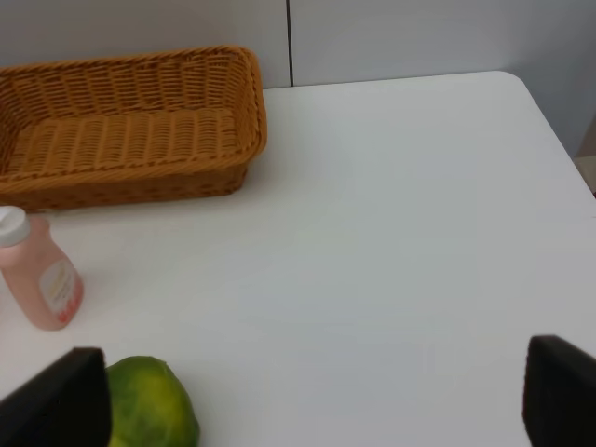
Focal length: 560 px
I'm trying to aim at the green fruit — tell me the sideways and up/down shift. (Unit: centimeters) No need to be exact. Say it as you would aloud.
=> left: nine centimetres and down: fifteen centimetres
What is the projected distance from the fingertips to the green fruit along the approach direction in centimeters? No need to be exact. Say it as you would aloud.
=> seventeen centimetres
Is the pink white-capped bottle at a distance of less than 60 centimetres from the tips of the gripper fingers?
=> yes
